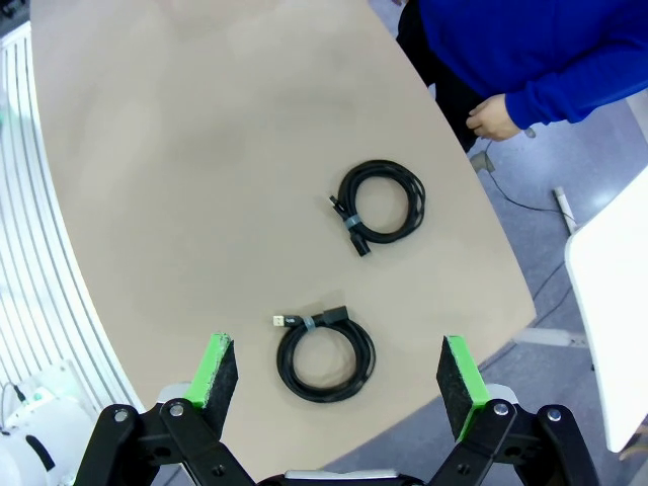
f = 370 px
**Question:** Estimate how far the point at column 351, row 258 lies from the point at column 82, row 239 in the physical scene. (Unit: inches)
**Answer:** I get 14.7 inches.

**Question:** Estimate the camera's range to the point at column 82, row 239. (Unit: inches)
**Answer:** It's about 16.6 inches away.

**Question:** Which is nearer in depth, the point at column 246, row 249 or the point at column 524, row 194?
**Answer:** The point at column 246, row 249 sits closer.

